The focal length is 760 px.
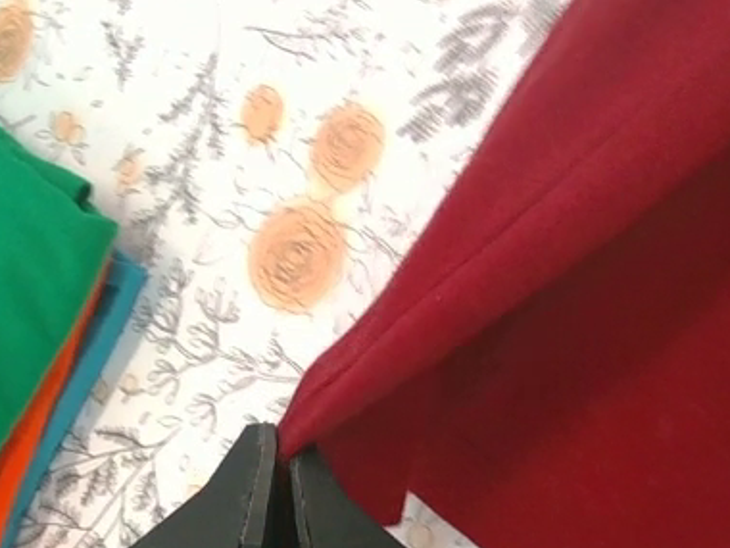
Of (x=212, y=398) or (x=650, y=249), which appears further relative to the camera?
(x=212, y=398)

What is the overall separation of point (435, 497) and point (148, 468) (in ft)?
0.392

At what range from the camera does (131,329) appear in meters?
0.294

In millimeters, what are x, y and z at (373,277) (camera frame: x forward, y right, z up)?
(249, 2, -2)

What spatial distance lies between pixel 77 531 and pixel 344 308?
15.3 cm

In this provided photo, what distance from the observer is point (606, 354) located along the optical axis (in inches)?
8.27

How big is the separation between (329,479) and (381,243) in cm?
14.5

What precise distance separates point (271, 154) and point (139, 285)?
0.245 ft

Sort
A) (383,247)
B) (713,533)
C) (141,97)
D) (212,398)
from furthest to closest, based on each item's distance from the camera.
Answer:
(141,97), (212,398), (383,247), (713,533)

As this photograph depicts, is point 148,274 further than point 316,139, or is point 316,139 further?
point 148,274

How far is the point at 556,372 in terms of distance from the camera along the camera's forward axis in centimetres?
21.4

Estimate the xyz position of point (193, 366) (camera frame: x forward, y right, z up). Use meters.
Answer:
(0.278, -0.065, -0.035)

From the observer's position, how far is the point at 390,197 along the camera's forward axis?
25.0cm

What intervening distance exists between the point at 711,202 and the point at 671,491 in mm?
75

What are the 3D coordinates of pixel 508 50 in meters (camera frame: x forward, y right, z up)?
(0.239, 0.042, 0.066)

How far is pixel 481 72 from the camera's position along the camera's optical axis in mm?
242

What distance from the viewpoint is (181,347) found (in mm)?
281

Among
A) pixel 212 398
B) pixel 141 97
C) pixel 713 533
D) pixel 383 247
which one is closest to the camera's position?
pixel 713 533

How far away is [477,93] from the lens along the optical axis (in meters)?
0.241

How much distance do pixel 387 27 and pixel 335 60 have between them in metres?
0.021

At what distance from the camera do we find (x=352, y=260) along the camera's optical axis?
253mm

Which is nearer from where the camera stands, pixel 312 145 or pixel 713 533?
pixel 713 533

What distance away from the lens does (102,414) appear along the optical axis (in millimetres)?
296
